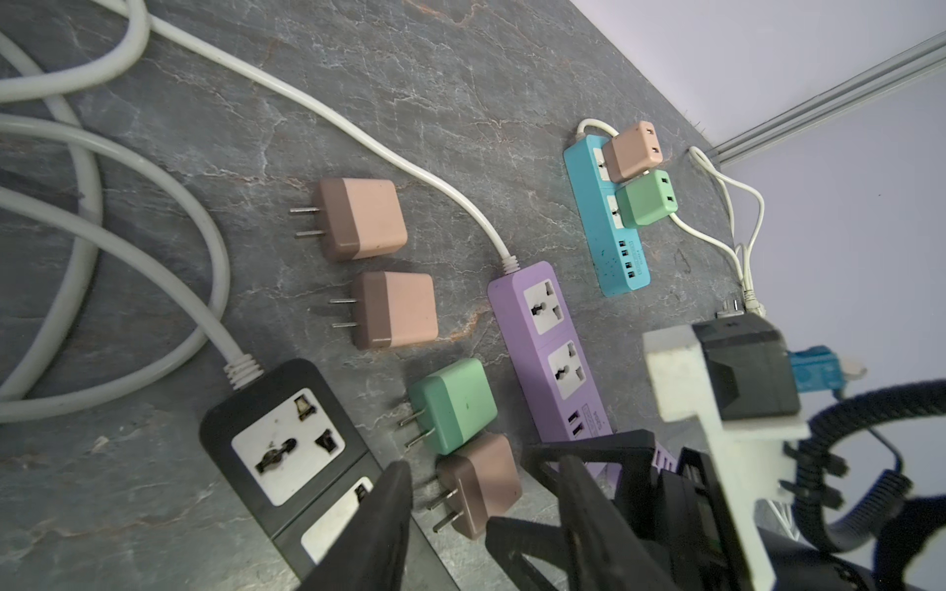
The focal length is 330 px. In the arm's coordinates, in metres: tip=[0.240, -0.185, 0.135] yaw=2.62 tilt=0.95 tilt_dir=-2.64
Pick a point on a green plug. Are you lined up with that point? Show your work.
Green plug: pixel (451, 399)
Spot straight below the gripper: (365, 447)
Offset right in the picture: about 0.051 m
Offset up in the picture: about 0.021 m
Picture right, in the arm's axes = (cos(yaw), sin(yaw)) = (cos(2.62), sin(2.62)) = (-0.867, 0.498)
Picture up, in the arm's axes = (-sin(yaw), cos(yaw)) = (-0.498, -0.867)
Move = offset right * picture right + offset up * picture up = 0.051 * (-0.867, 0.498) + 0.021 * (-0.498, -0.867) = (-0.055, 0.007) m
Target = tip + move = (0.240, -0.185) + (-0.055, 0.007) = (0.185, -0.178) m
Distance to move = sqrt((-0.055)^2 + 0.007^2) = 0.055 m
Lined up (within 0.02 m)? 0.055 >= 0.02, so no
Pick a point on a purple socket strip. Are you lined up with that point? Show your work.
Purple socket strip: pixel (547, 353)
Spot straight below the gripper: (365, 447)
Offset right in the picture: about 0.130 m
Offset up in the picture: about 0.051 m
Picture right, in the arm's axes = (cos(yaw), sin(yaw)) = (cos(2.62), sin(2.62)) = (-0.867, 0.498)
Picture up, in the arm's axes = (-sin(yaw), cos(yaw)) = (-0.498, -0.867)
Move = offset right * picture right + offset up * picture up = 0.130 * (-0.867, 0.498) + 0.051 * (-0.498, -0.867) = (-0.138, 0.021) m
Target = tip + move = (0.240, -0.185) + (-0.138, 0.021) = (0.102, -0.164) m
Distance to move = sqrt((-0.138)^2 + 0.021^2) = 0.140 m
Lined up (within 0.02 m)? 0.140 >= 0.02, so no
